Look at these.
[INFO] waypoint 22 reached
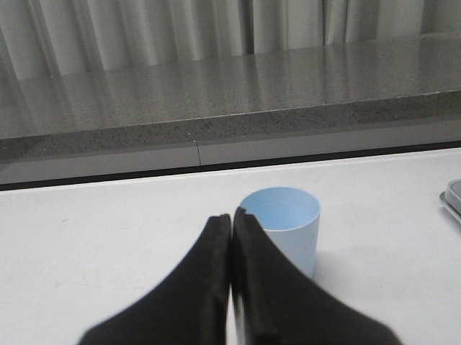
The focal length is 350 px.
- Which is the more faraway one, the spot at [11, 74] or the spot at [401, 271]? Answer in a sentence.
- Ranking the spot at [11, 74] and the spot at [401, 271] by depth, the farther comes out as the spot at [11, 74].
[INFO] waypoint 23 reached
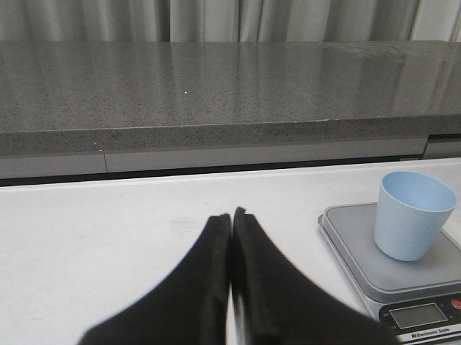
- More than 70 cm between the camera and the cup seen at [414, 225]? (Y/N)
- N.
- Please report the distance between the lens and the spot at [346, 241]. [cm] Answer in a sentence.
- Looking through the camera, the spot at [346, 241] is about 43.2 cm away.
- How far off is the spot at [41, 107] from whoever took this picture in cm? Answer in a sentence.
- From the lens, the spot at [41, 107] is about 61.0 cm away.
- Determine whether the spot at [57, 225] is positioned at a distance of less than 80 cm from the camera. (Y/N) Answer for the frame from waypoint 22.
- Y.
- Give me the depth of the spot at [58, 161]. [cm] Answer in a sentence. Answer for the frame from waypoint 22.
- The camera is separated from the spot at [58, 161] by 59.9 cm.
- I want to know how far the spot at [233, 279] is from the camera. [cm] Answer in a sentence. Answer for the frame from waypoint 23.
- The distance from the camera to the spot at [233, 279] is 10.6 cm.
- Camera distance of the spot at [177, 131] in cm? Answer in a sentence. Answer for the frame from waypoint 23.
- The spot at [177, 131] has a depth from the camera of 56.5 cm.
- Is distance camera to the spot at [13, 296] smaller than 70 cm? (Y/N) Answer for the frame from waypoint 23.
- Y.
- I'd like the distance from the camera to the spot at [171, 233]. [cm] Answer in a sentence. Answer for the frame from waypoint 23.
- The spot at [171, 233] sits 48.9 cm from the camera.
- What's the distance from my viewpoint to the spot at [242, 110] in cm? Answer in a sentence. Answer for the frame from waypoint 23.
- The range from the camera to the spot at [242, 110] is 62.4 cm.
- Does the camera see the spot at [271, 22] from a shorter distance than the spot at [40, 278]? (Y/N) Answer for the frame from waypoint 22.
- N.
